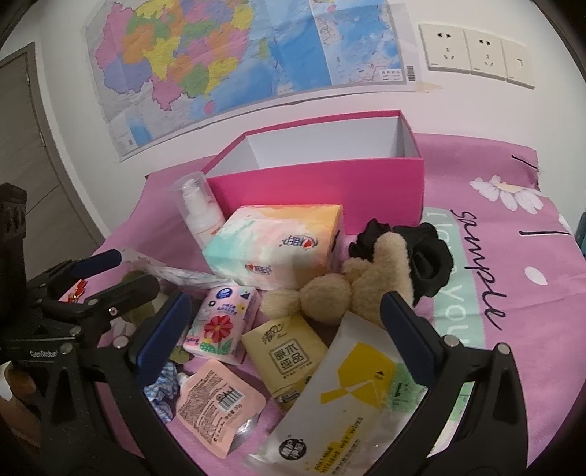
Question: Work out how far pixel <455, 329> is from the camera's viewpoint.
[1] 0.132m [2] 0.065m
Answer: [1] 0.132m

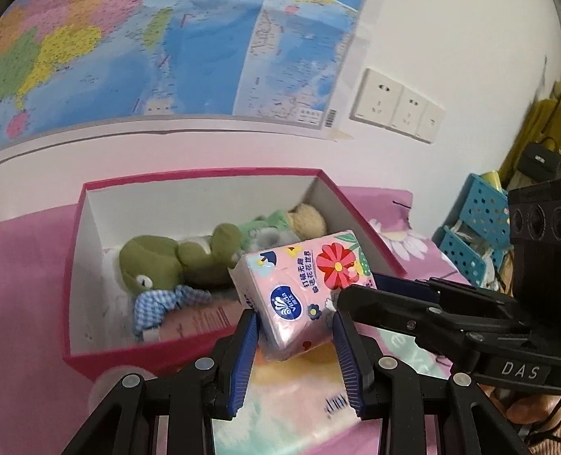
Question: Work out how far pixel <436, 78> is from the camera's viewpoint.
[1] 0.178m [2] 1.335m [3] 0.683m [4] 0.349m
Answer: [4] 0.349m

